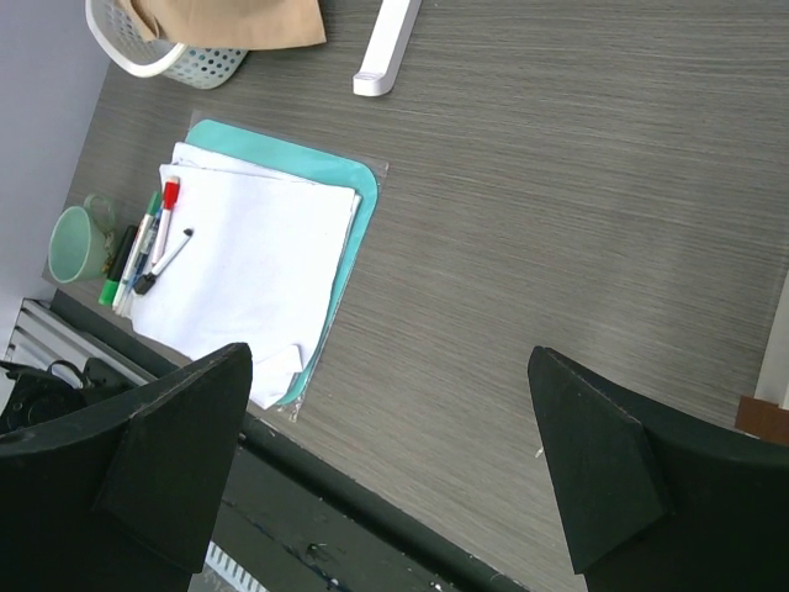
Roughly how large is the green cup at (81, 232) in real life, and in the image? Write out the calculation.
Actual size: about 9.0 cm
Edge pixels: (81, 206), (81, 279)
Apparent size = 279 - 206 = 73 px
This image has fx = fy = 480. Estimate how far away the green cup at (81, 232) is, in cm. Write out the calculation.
Distance from the camera = focal length * actual size / apparent size = 480 * 9.0 / 73 = 59.2 cm
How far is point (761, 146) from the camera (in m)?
0.317
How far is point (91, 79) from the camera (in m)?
0.708
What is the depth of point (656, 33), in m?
0.357
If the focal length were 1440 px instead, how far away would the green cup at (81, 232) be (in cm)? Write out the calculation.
Distance from the camera = focal length * actual size / apparent size = 1440 * 9.0 / 73 = 177.5 cm
